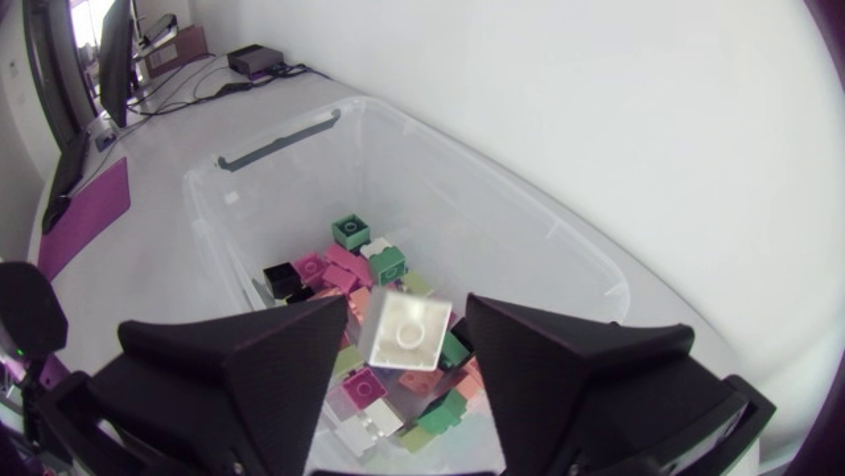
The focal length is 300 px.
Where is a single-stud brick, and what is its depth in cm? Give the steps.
Pixel: (350, 230)
Opposite edges: (343, 217), (358, 247)
Span in pixels = √((358 − 343)² + (247 − 217)²) = 34 px
Physical span ≈ 3.8 cm
Distance from the camera = focal length × physical span ÷ span in pixels = 300 × 3.8 ÷ 34 = 33.5 cm
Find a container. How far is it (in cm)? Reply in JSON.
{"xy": [353, 159], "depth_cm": 29.7}
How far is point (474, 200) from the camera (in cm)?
21.8
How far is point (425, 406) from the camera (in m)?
0.242
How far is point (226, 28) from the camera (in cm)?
105.4
